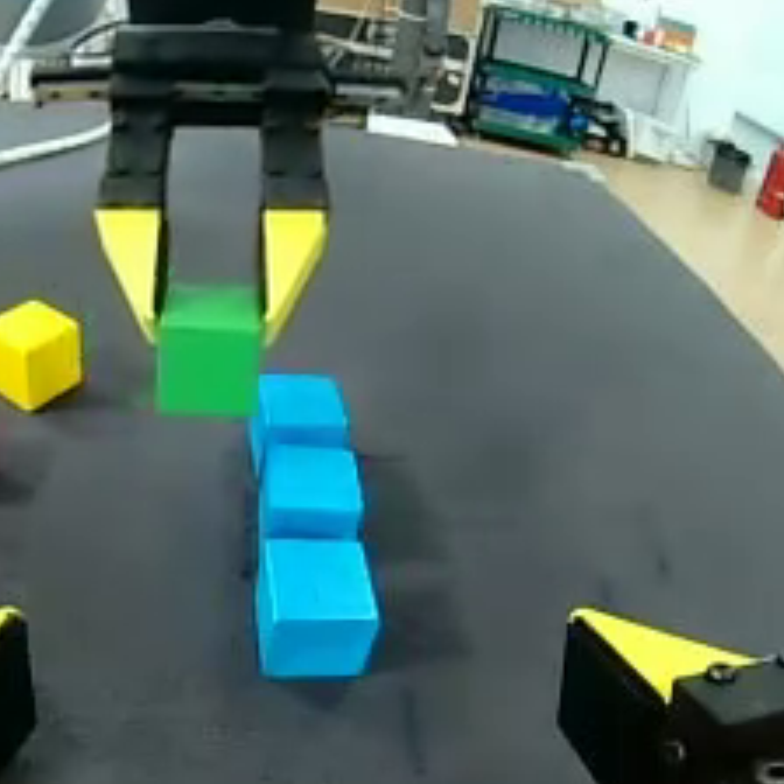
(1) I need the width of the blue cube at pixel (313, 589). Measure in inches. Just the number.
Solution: 1.3
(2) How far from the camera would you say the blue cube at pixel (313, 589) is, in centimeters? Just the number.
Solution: 19.7
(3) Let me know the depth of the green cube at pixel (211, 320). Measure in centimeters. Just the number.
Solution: 21.0
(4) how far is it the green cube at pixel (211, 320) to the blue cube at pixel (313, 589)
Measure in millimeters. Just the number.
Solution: 81
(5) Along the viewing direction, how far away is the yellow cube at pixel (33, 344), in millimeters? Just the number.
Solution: 273
